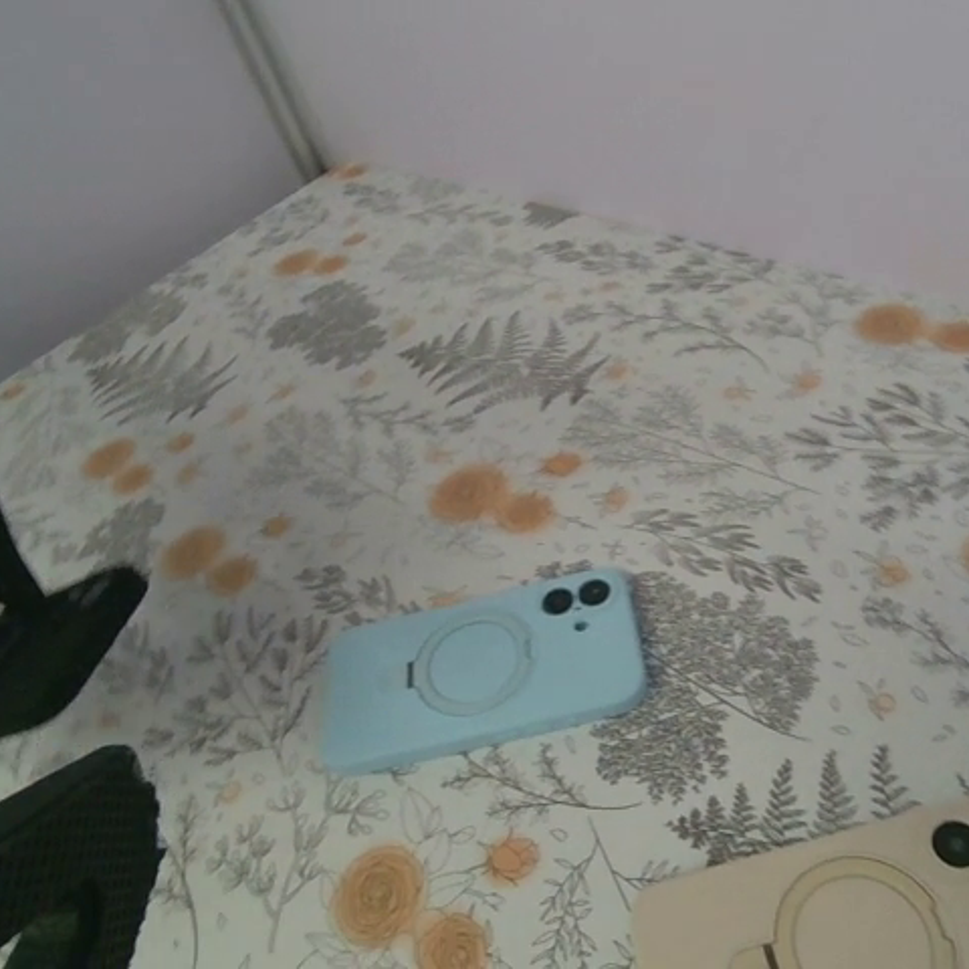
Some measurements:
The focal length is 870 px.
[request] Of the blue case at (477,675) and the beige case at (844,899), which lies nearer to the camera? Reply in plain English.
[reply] Depth-wise, of the blue case at (477,675) and the beige case at (844,899), the nearer is the beige case.
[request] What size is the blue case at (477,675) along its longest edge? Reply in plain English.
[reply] Measured along its longest side, the blue case at (477,675) is about 15.0 centimeters.
